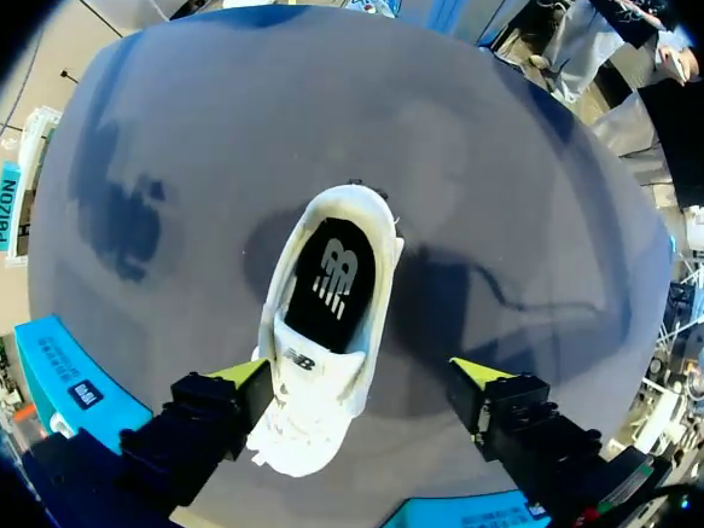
[INFO] lens-to-surface at (278, 464) distance (millimeters): 192
[INFO] the shoe seen at (321, 370) z distance from camera (millimeters): 138
[INFO] depth at the surface at (537, 189) (millimeters): 236
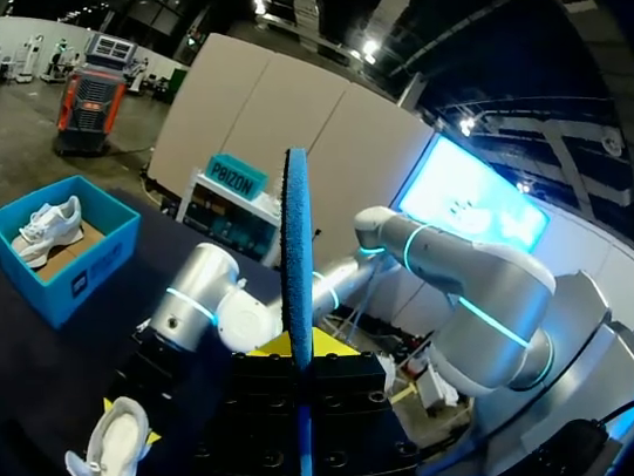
[INFO] lens-to-surface at (293, 77) distance (millimeters): 1809
[INFO] the surface at (390, 296) z distance from camera (millimeters): 2420
[INFO] depth at the surface at (258, 63) (millimeters): 1804
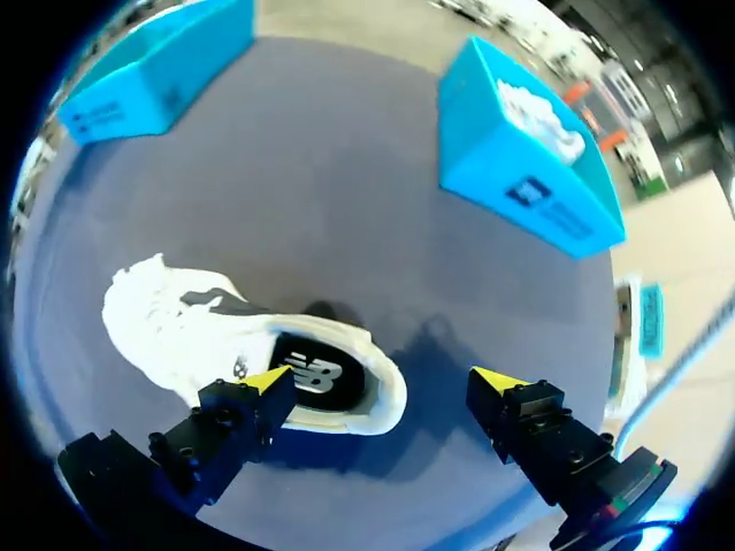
[INFO] lens-to-surface at (560, 289) distance (millimeters): 338
[INFO] the surface at (295, 114) z distance from camera (millimeters): 268
[INFO] depth at the surface at (326, 153) (millimeters): 267
